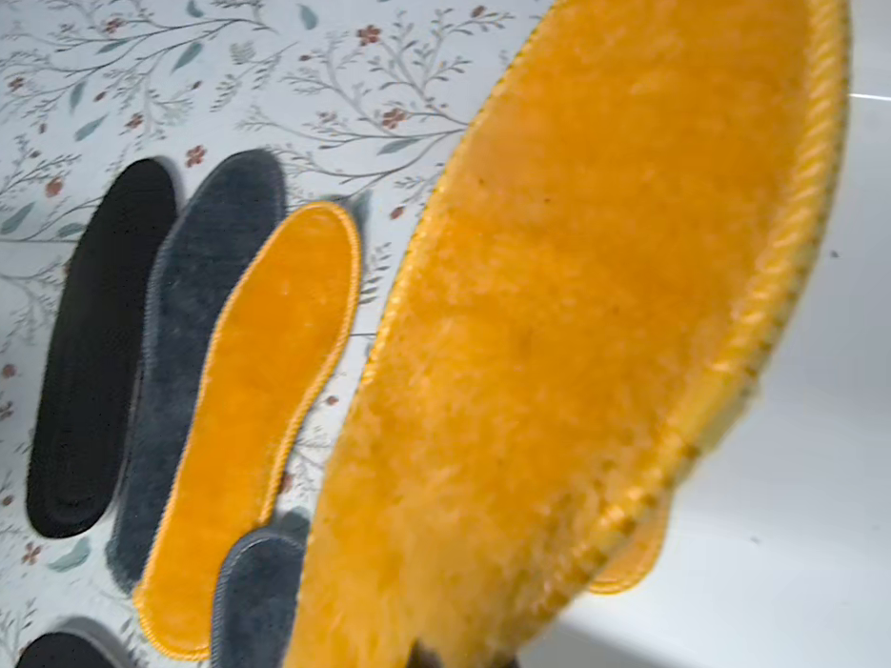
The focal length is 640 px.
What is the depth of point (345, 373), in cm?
36.1
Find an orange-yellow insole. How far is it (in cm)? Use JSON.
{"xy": [285, 320], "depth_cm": 37.0}
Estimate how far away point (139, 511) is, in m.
0.35
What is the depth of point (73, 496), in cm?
36.1
